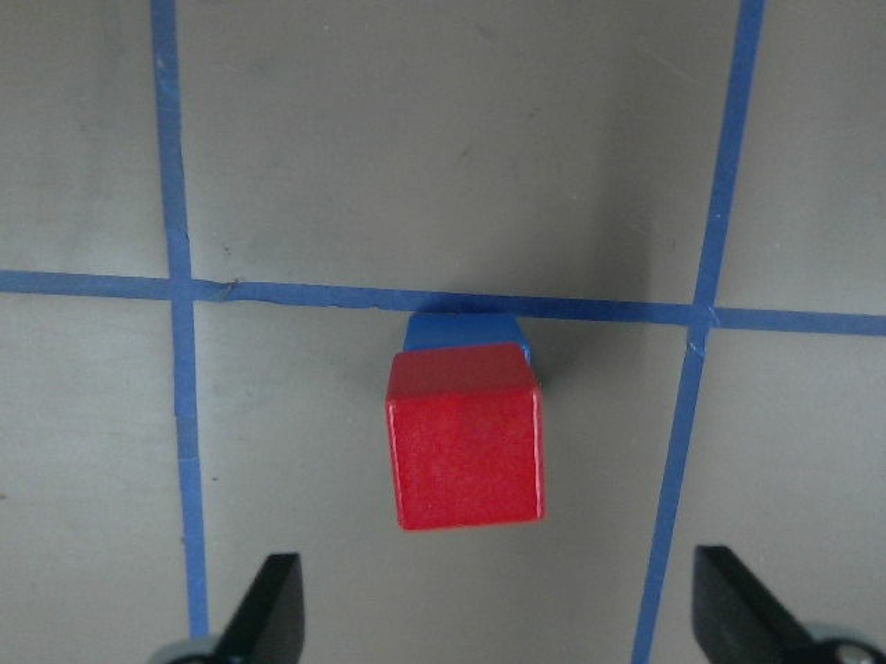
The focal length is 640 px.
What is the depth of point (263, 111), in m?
0.268
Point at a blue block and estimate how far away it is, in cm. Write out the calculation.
Pixel: (432, 331)
Opposite edges: (407, 328), (525, 338)
Span in pixels = sqrt((525 - 407)^2 + (338 - 328)^2) = 118 px
Real span: about 5.0 cm
Distance = focal length * real span / span in pixels = 640 * 5.0 / 118 = 27.1 cm
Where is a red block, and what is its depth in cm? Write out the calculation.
Pixel: (463, 404)
Opposite edges: (390, 442), (542, 430)
Span in pixels = sqrt((542 - 390)^2 + (442 - 430)^2) = 152 px
Real span: about 4.6 cm
Distance = focal length * real span / span in pixels = 640 * 4.6 / 152 = 19.4 cm
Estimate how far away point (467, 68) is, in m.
0.265
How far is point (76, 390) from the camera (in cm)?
30.0
